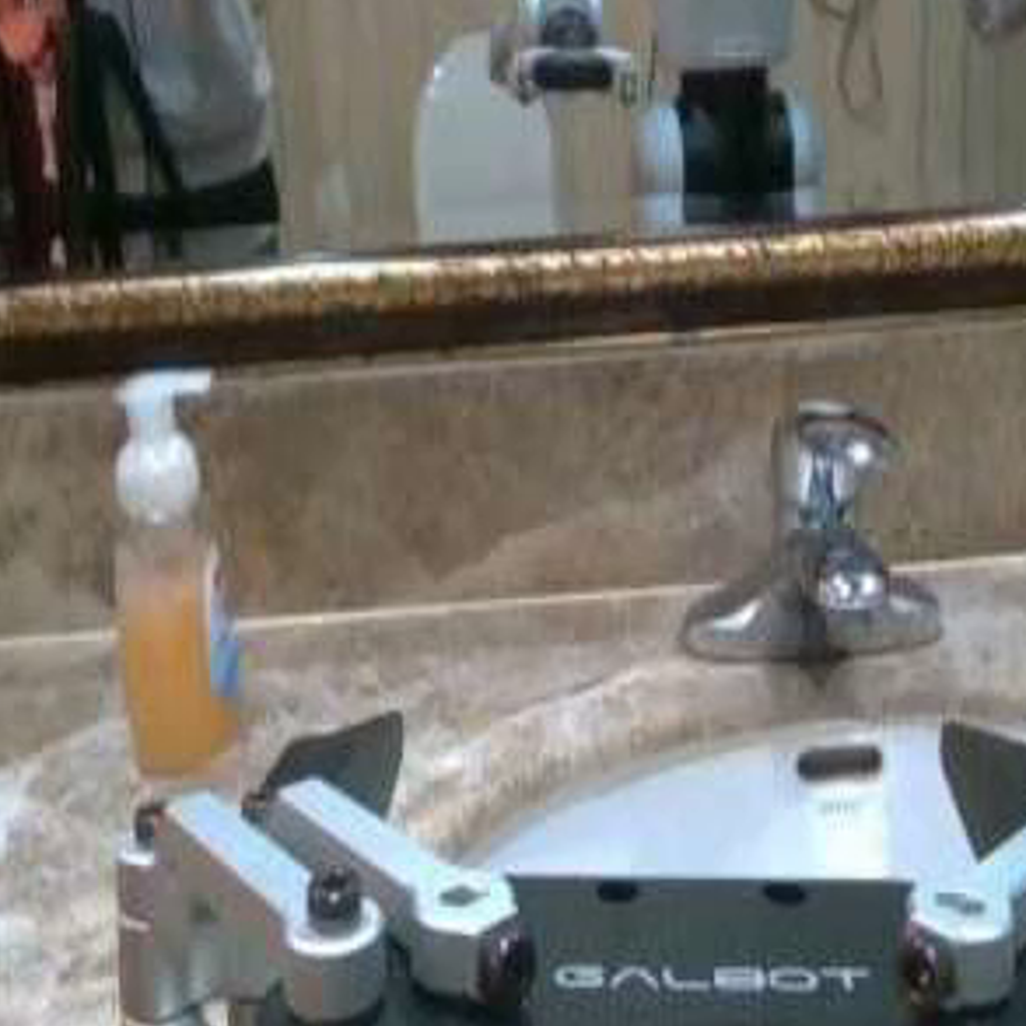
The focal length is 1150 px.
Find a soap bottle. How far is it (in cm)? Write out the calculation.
Position in the image: (176, 632)
Opposite edges: (118, 579), (219, 572)
Span in pixels = sqrt((219 - 118)**2 + (579 - 572)**2) = 101 px
Actual span ~ 4.2 cm
Distance = focal length * actual span / span in pixels = 1150 * 4.2 / 101 = 47.8 cm
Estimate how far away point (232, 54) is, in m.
1.171
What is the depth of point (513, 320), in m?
0.541
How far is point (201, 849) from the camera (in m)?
0.133
